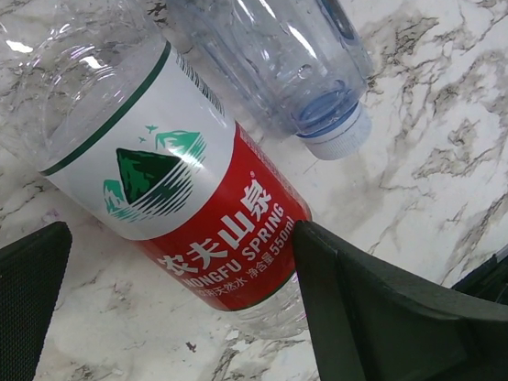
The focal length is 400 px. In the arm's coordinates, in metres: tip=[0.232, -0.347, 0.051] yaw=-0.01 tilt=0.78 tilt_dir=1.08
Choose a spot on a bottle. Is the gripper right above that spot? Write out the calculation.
Bottle: pixel (39, 46)
Where the gripper would land: (179, 229)
Error right in the image: about -0.042 m
Error up in the image: about 0.069 m
Image right, in the arm's axes = (cos(yaw), sin(yaw)) = (cos(-0.01), sin(-0.01)) = (1.000, -0.010)
Image up, in the arm's axes = (-sin(yaw), cos(yaw)) = (0.010, 1.000)
Move = error right * image right + error up * image up = -0.042 * (1.000, -0.010) + 0.069 * (0.010, 1.000) = (-0.041, 0.069) m
Target = tip + move = (0.232, -0.347) + (-0.041, 0.069) = (0.191, -0.278) m
Distance to move = sqrt((-0.041)^2 + 0.069^2) = 0.080 m
Lined up (within 0.02 m)? 0.080 >= 0.02, so no
